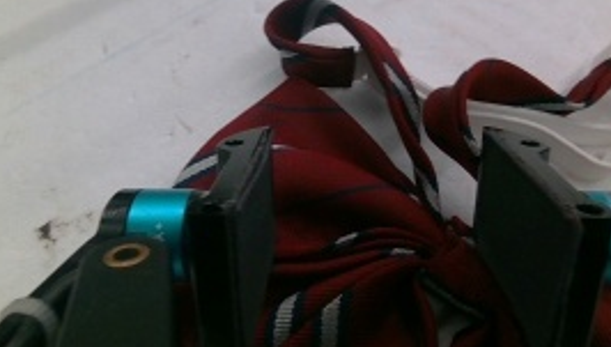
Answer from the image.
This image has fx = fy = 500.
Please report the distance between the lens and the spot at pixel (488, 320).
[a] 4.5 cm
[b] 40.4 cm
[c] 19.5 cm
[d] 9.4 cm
d

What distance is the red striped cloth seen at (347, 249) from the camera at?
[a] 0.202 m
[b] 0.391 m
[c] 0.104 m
c

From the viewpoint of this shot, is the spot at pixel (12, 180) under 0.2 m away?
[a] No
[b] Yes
b

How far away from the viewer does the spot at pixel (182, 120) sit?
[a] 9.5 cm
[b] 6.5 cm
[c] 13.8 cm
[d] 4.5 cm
c

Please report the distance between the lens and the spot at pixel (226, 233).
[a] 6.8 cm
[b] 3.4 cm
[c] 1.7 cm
a

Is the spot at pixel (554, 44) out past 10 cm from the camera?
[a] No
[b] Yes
b

